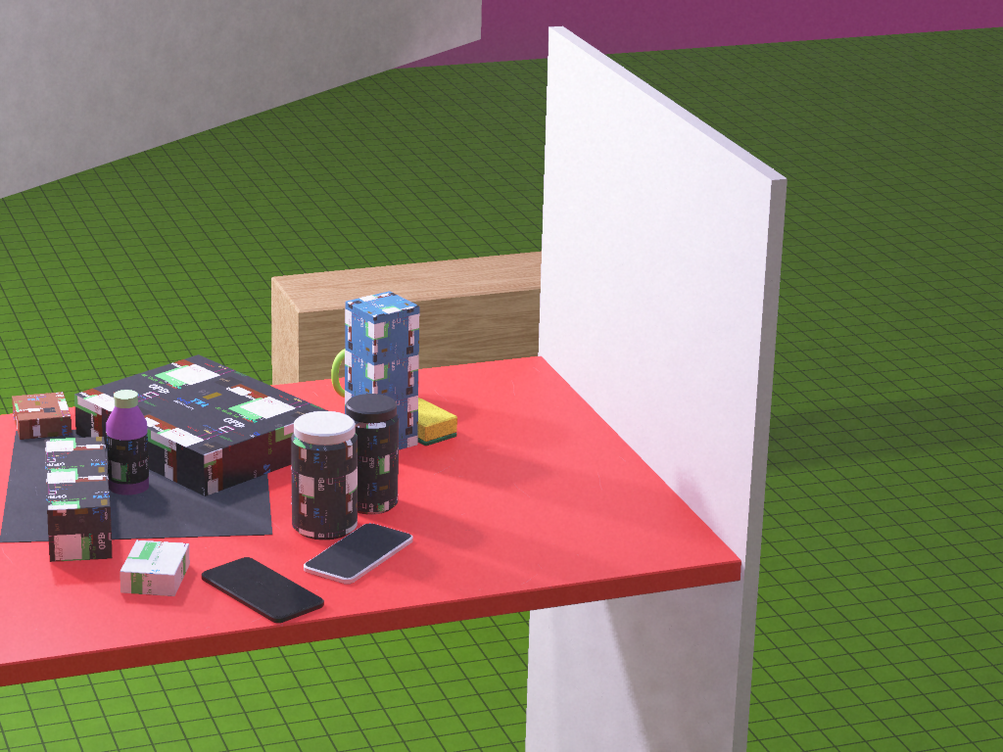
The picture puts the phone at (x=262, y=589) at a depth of 2.95 m.
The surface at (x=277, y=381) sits 4.92 m from the camera.
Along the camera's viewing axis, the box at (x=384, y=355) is 3.28 m out.
